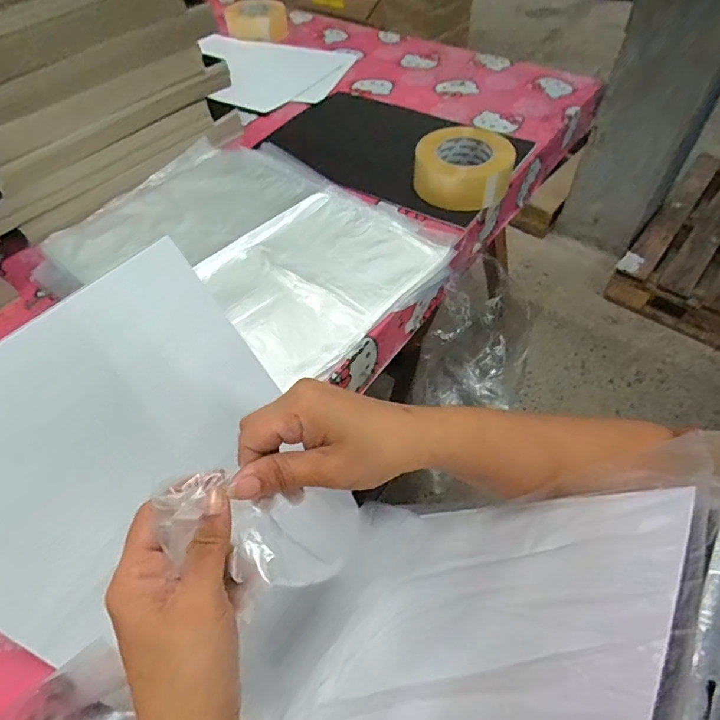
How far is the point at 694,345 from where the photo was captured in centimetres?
156.0

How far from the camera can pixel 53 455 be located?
1.075 feet

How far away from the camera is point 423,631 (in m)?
0.32

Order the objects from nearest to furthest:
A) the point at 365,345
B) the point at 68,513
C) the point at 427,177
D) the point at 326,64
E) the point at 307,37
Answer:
the point at 68,513 < the point at 365,345 < the point at 427,177 < the point at 326,64 < the point at 307,37

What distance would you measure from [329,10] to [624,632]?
2.45 metres

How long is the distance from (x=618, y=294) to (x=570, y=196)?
1.514ft

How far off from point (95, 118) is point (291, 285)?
0.35 m

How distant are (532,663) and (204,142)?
2.548ft

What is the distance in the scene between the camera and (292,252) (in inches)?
23.40

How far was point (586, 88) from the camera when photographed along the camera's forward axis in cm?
85.1

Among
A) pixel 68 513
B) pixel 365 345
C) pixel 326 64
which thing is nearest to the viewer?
pixel 68 513

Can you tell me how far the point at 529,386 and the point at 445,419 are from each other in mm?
1291

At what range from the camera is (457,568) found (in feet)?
1.11

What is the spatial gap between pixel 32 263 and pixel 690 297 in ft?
5.92

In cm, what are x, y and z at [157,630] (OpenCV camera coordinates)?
(-8.8, 11.8, 20.7)

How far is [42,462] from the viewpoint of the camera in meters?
0.32

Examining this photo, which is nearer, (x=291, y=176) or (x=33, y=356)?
(x=33, y=356)

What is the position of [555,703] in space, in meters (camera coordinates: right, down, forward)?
(0.085, 0.150, 0.207)

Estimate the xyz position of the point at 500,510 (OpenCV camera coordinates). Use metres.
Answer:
(0.101, 0.108, 0.341)

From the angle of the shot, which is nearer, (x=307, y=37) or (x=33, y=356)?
(x=33, y=356)

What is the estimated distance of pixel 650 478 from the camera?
0.26 metres

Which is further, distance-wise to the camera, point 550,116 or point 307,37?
point 307,37

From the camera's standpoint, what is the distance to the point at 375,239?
60.6 cm
